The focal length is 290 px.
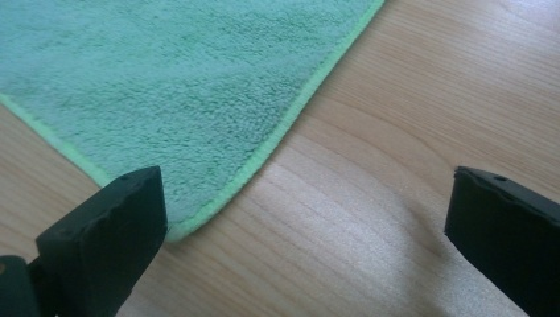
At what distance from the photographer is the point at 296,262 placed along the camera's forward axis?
10.3 cm

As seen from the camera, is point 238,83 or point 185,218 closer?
point 185,218

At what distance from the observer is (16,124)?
13.9cm

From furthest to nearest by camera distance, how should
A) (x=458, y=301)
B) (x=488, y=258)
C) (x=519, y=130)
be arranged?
(x=519, y=130) > (x=458, y=301) > (x=488, y=258)

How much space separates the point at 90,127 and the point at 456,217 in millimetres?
152

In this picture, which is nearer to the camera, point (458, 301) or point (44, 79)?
point (458, 301)

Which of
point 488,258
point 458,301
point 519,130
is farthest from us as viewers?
point 519,130

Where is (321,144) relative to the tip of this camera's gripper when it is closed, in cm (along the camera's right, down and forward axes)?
(0.9, -1.2, 1.0)

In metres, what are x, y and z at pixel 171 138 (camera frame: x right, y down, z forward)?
(-0.046, -0.009, 0.122)

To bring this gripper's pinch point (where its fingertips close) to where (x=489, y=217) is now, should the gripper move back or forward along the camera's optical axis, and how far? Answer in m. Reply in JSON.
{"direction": "back", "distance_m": 0.042}

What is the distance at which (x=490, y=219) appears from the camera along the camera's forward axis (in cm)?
7.0

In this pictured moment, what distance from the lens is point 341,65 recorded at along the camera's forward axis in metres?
0.14

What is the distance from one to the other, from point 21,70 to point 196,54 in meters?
0.09

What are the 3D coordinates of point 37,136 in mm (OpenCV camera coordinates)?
(-115, -10, 135)

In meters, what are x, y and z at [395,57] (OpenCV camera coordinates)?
(0.057, -0.049, 0.140)

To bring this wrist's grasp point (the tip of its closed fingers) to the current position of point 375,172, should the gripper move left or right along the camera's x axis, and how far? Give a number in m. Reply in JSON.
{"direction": "right", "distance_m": 0.030}

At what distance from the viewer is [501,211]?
0.07 m

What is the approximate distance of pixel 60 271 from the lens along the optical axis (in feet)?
0.17

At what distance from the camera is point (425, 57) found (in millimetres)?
139

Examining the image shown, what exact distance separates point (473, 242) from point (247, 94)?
4.00 inches

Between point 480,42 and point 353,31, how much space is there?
0.06 metres

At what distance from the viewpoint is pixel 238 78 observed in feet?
0.44

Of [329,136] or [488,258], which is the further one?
[329,136]

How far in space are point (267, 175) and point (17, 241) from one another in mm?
102

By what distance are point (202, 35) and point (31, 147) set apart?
98mm

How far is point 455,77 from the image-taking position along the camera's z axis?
0.437 feet

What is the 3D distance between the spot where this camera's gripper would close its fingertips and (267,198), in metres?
0.02
